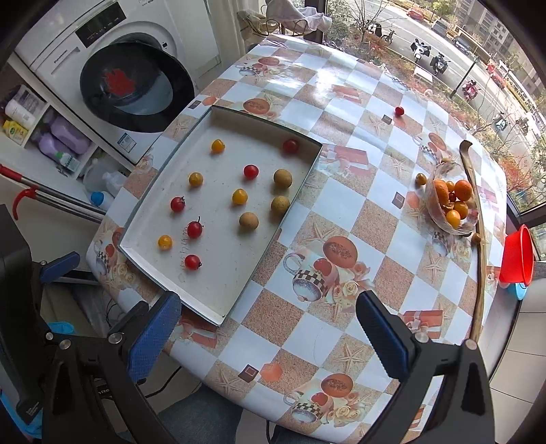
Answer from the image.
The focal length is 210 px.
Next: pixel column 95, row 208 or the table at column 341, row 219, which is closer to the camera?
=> The table at column 341, row 219 is the nearer one.
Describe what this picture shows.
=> A gripper's view from above shows a table with a tray of small tomatoes and brownish round items, a clear bowl of orange produce and a long curved wooden strip, with a washing machine on one side and a street outside the window on the other.
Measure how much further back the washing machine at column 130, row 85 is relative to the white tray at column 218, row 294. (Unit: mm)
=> Estimated 170 mm.
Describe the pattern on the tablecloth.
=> Checkered squares with cups, flowers and starfish
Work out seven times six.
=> Forty-two
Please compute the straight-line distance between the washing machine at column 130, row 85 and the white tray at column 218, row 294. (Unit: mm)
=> They're about 704 mm apart.
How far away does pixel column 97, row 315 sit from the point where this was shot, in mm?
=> The depth is 801 mm.
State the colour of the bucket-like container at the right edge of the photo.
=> The container is red.
